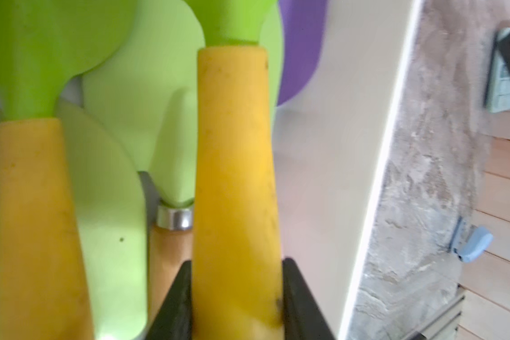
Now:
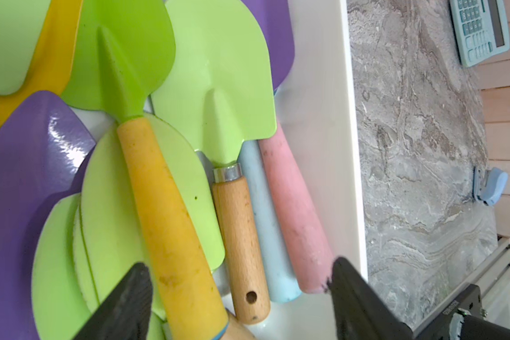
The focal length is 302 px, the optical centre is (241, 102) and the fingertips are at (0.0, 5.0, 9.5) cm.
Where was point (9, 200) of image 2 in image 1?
out of view
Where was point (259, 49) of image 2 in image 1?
[271, 52]
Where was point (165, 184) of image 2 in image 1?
[54, 246]
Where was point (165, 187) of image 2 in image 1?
[53, 253]
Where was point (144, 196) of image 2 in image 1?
[12, 262]
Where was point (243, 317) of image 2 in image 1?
out of view
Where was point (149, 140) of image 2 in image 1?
[46, 161]
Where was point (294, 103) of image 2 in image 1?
[298, 131]
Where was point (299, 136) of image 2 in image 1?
[292, 178]
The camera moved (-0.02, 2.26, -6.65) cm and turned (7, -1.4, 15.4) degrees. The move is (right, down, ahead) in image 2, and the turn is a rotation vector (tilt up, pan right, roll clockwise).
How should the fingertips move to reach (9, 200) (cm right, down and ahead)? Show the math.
In image 1: out of view, so can't triangulate
Depth ~ 11.8 cm
Right of the camera ~ -9.1 cm
Down from the camera ~ 3.6 cm
From the fingertips = (right, down, depth) - fingertips = (-9.1, 3.6, 11.8) - (0.0, 5.0, 9.5) = (-9.1, -1.4, 2.3) cm
Between the fingers? no
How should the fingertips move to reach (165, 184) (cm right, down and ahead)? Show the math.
In image 1: (54, 246)
Lens distortion: small
With the camera's turn undone = (54, 246) rotated by (-7, 1.4, -15.4) degrees = (102, 340)
Shift in y = 340 - 184 = 156 px
Pixels from centre = 340 - 102 = 238 px
Depth = (focal length * move down - pixels from centre * move ahead) / shift = (302 * 2.26 - 238 * (-6.65)) / 156 = (682.52 - (-1582.7)) / 156 = 2265.22 / 156 = 14.5 cm
Right of the camera ~ -3.6 cm
Down from the camera ~ 3.7 cm
From the fingertips = (right, down, depth) - fingertips = (-3.6, 3.7, 14.5) - (0.0, 5.0, 9.5) = (-3.6, -1.3, 5.0) cm
Between the fingers? no
